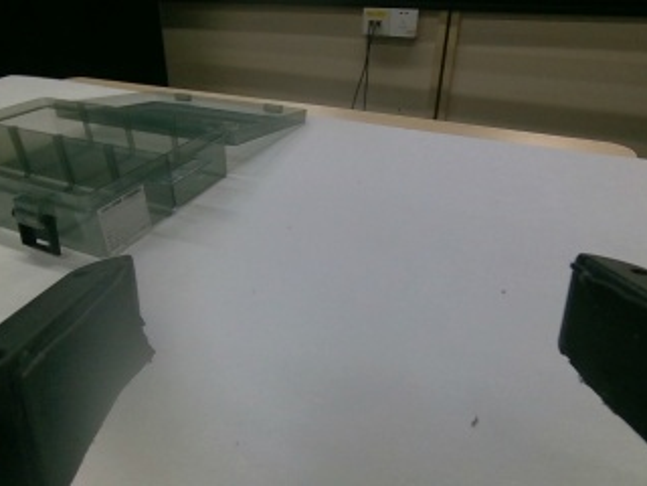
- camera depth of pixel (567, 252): 0.252m
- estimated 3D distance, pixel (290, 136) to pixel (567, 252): 0.250m
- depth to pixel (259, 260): 0.244m
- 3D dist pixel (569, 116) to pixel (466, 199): 1.248m
